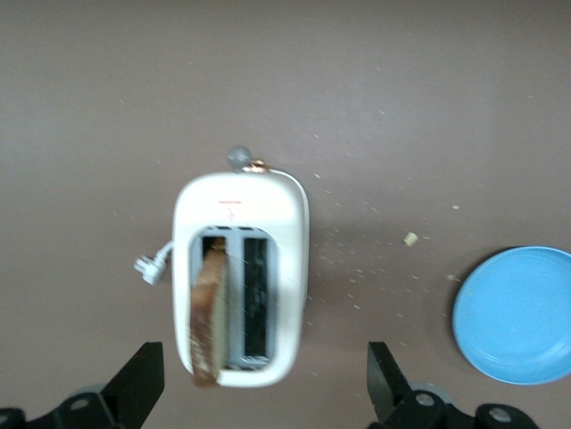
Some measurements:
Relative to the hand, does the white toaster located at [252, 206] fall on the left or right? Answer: left
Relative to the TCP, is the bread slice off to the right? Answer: no
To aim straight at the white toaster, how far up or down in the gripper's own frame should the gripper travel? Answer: 5.9 centimetres up
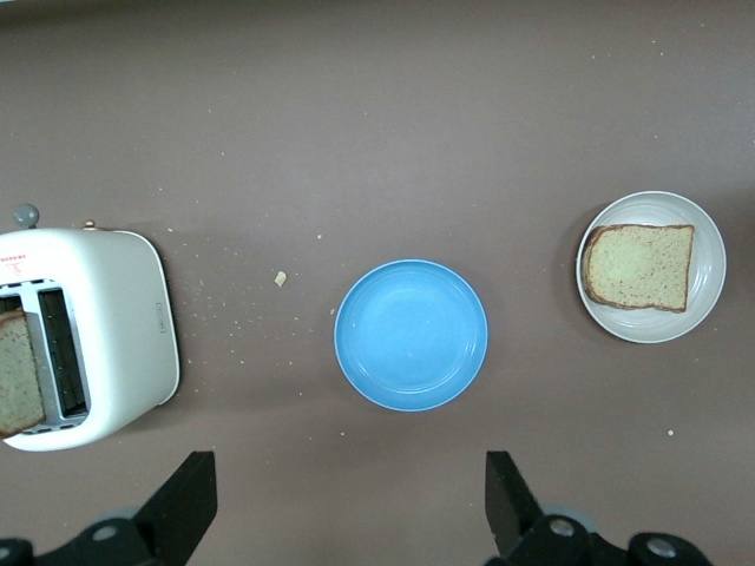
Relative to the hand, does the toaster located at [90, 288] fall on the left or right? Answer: left
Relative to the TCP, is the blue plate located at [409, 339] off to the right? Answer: yes
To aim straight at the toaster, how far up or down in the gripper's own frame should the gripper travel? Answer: 3.7 centimetres up
